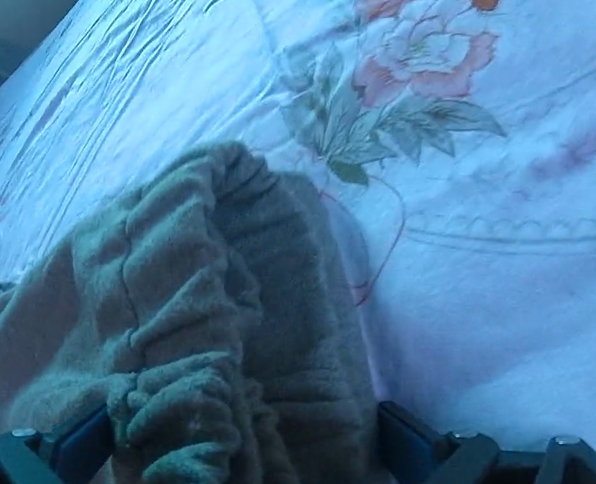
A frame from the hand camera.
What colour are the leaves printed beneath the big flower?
The leaves are a muted grey-green.
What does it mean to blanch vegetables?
Boiling them briefly, then chilling them quickly.
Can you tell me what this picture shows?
It shows a gathered, elasticated piece of clothing between the dark jaws of a gripper, above a pale fabric with a floral print.
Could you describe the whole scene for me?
A soft, greyish-brown garment with a gathered edge is bunched up at the lower left, with dark gripper jaws on either side of it. Beneath it is a wrinkled, pale sheet decorated with a pink flower, leaves and thin curving lines. The light gives everything a cool, bluish tint.
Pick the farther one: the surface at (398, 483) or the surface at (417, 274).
the surface at (417, 274)
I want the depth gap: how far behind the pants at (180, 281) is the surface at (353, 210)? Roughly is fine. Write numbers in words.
five centimetres
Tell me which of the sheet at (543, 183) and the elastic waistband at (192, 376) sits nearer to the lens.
the elastic waistband
